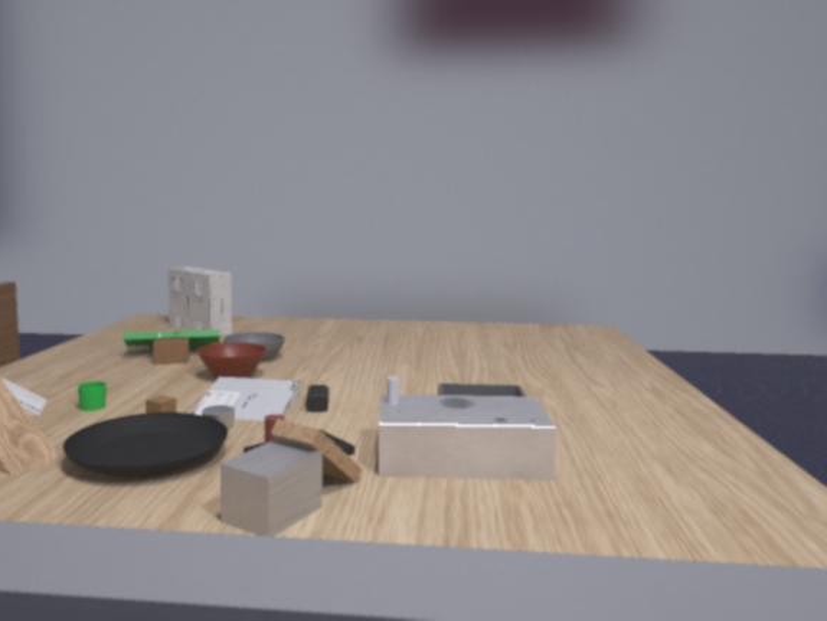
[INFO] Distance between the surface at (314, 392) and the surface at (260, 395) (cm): 6.6
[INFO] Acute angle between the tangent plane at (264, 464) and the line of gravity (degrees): 90
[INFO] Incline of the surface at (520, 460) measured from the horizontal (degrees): 90
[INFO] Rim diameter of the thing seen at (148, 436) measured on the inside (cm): 14.1
